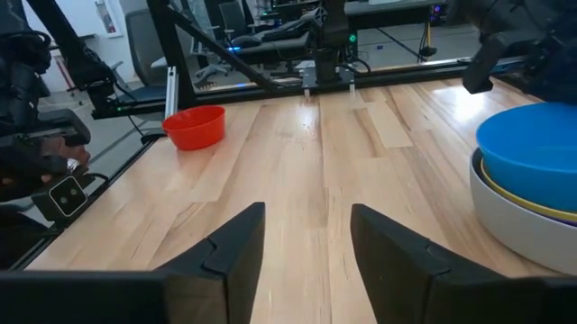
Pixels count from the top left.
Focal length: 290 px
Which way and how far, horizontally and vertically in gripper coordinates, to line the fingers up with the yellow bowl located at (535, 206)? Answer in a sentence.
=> To line the gripper up with the yellow bowl located at (535, 206) in its own frame, it should move 174mm right and 49mm down.
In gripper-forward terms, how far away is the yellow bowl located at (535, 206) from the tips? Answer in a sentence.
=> Only counting the approach direction, the yellow bowl located at (535, 206) is forward of the fingertip plane by 95mm.
